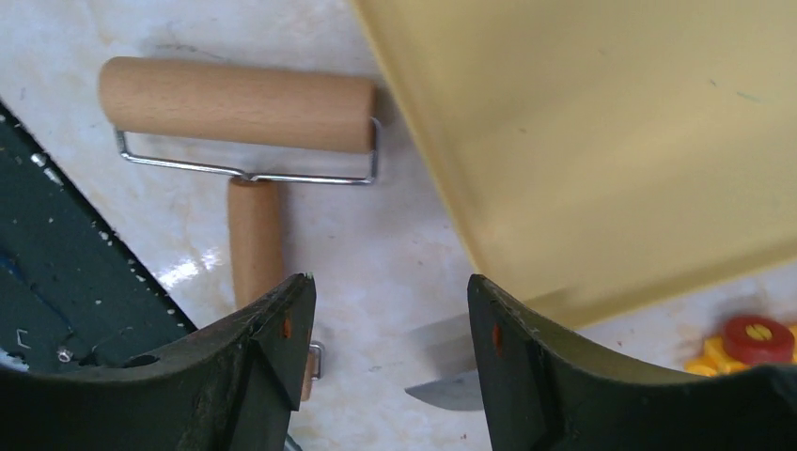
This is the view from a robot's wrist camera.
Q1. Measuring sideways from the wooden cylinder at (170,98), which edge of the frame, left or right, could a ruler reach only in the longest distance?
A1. right

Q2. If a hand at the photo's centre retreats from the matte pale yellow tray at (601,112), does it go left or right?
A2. left

